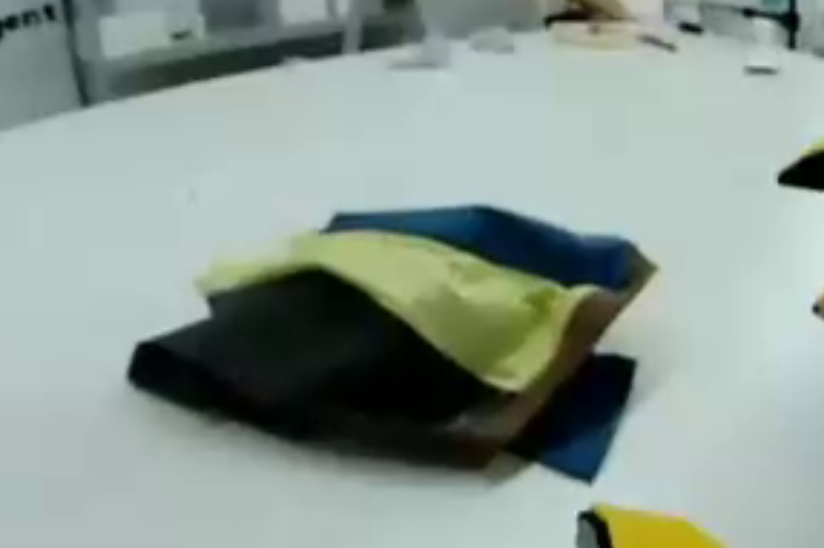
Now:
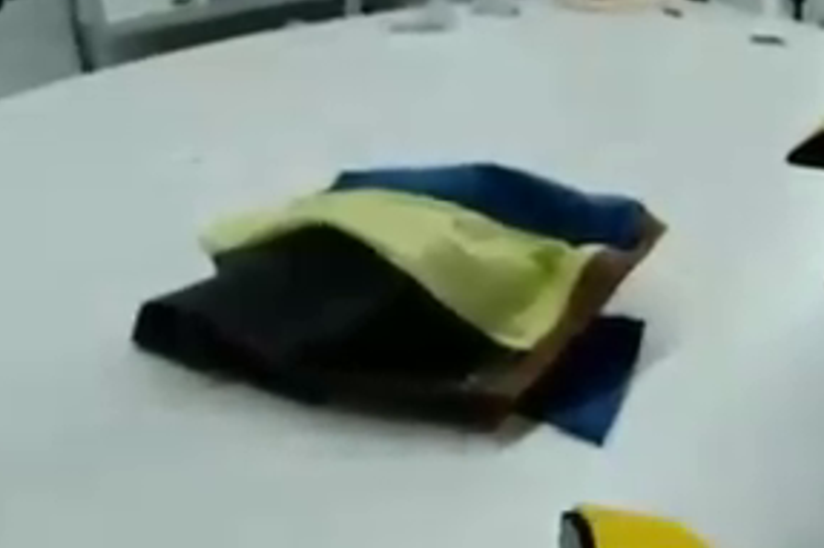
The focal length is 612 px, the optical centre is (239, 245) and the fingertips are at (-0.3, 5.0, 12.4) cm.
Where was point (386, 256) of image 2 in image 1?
[379, 301]
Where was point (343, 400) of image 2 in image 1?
[335, 441]
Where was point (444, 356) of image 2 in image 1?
[435, 397]
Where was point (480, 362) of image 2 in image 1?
[470, 404]
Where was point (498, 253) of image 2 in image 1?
[491, 296]
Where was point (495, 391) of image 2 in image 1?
[484, 432]
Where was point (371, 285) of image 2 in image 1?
[364, 328]
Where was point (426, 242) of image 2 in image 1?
[419, 286]
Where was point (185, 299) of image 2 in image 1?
[179, 340]
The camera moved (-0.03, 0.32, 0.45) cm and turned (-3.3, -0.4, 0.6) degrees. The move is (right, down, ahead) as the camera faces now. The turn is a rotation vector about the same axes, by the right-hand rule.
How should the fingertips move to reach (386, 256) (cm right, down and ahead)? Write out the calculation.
Match in image 1: (379, 301)
Lens distortion: small
Corrected for the turn = (379, 301) rotated by (3.3, 0.4, -0.6) degrees = (383, 264)
Disparity in y = 264 - 256 = 8 px, too small to triangulate
Estimated depth ≈ 27.1 cm
Right of the camera = (x - centre x) · depth / focal length = (386 - 239) · 27.1 / 612 = 6.5 cm
Down from the camera = (y - centre y) · depth / focal length = (256 - 245) · 27.1 / 612 = 0.5 cm
From the fingertips = (right, down, depth) - fingertips = (6.5, 0.5, 27.1) - (-0.3, 5.0, 12.4) = (6.8, -4.5, 14.7) cm
If I closed now, would that point be between the fingertips? no
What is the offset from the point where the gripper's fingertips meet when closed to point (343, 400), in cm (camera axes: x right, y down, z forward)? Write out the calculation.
Match in image 1: (335, 441)
Lens distortion: small
Corrected for the turn = (335, 441) rotated by (3.3, 0.4, -0.6) degrees = (340, 402)
Disparity in x = 340 - 343 = -3 px, too small to triangulate
Estimated depth ≈ 28.2 cm
Right of the camera ≈ 4.9 cm
Down from the camera ≈ 7.4 cm
From the fingertips = (right, down, depth) - fingertips = (4.9, 7.4, 28.2) - (-0.3, 5.0, 12.4) = (5.2, 2.4, 15.8) cm
If I closed now, would that point be between the fingertips? no
